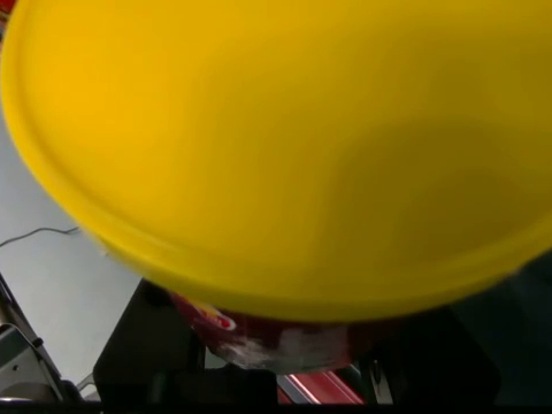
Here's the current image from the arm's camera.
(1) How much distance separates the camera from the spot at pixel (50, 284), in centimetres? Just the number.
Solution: 126.9
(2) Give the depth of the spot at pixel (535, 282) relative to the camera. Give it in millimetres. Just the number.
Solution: 247
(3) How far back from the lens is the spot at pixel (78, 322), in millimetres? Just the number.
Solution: 1206
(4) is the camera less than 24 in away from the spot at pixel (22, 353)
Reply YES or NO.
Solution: YES
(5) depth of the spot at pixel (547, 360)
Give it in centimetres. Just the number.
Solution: 22.6
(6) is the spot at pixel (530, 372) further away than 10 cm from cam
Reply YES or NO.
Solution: YES
